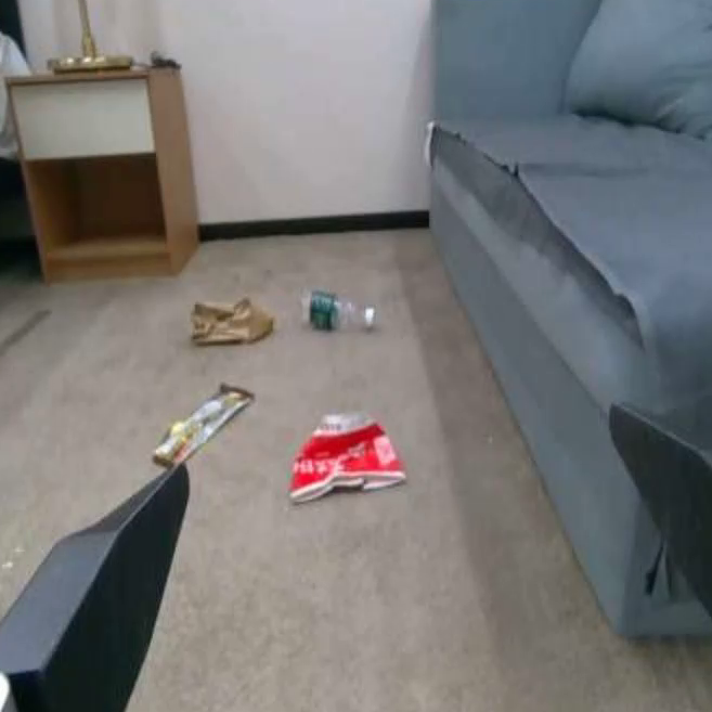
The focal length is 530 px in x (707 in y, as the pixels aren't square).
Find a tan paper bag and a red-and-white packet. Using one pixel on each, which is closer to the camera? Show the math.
Tan paper bag: pixel (231, 321), depth ≈ 116.4 cm
Red-and-white packet: pixel (348, 469), depth ≈ 76.3 cm
Compare the depths: 76.3 < 116.4
Closer to the camera: red-and-white packet
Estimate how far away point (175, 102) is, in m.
1.62
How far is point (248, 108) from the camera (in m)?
1.74
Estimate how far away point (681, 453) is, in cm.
10.4
